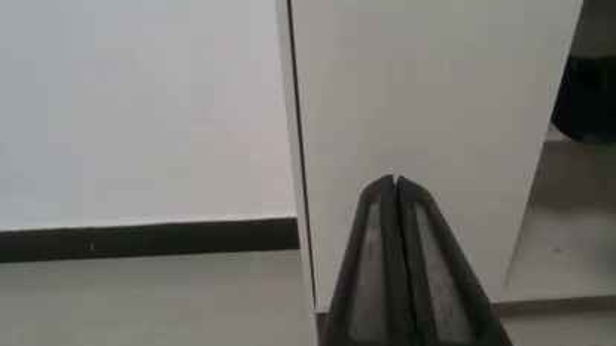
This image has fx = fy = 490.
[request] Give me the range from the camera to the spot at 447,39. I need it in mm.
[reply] 387
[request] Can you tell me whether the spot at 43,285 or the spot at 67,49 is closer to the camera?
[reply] spot at 67,49
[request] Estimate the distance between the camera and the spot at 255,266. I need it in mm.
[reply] 814
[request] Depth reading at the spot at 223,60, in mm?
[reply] 669
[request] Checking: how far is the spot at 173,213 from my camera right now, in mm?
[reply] 813
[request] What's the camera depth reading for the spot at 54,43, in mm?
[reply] 661
